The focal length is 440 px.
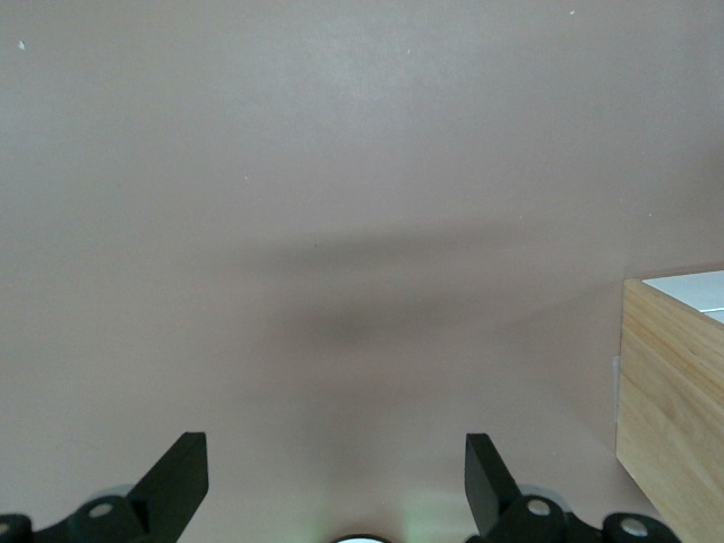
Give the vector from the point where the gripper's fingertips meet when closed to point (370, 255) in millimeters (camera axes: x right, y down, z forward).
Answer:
(16, -87, 348)

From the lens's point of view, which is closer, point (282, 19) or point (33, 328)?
point (282, 19)

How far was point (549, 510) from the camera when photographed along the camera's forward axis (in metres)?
0.102

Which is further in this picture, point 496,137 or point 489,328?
point 489,328

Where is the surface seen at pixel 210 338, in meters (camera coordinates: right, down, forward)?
(-0.194, 0.078, 0.548)

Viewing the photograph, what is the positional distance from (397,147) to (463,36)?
0.127 m

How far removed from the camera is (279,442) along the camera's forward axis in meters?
0.591

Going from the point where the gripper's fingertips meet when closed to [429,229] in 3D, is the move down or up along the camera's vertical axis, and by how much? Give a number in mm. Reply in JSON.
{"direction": "up", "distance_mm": 116}

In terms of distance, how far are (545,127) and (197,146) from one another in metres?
0.379

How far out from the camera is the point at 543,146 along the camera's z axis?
0.473 metres

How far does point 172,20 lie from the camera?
44.6 centimetres

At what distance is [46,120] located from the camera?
1.565 feet

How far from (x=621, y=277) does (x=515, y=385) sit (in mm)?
182

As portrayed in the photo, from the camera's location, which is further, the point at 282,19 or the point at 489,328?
the point at 489,328

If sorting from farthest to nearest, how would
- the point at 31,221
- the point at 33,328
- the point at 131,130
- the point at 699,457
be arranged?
the point at 33,328, the point at 31,221, the point at 131,130, the point at 699,457

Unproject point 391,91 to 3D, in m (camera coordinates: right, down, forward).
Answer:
(0.028, -0.195, 0.461)

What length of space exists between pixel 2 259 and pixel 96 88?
24.2 centimetres

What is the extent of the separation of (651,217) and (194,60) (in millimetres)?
529

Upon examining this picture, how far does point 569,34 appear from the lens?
17.36 inches

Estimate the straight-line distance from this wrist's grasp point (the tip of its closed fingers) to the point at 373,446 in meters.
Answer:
0.456

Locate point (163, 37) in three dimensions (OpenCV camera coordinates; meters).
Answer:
(-0.209, -0.247, 0.450)

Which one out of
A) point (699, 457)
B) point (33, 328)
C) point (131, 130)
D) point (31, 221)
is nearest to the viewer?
point (699, 457)

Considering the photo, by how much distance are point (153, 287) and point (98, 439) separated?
24.5 centimetres

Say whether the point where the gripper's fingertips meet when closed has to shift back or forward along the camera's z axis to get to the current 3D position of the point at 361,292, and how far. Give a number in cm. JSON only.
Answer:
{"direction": "forward", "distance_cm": 36.2}

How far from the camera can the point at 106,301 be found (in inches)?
21.15

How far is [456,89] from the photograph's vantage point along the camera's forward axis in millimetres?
459

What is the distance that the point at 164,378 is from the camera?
56.6cm
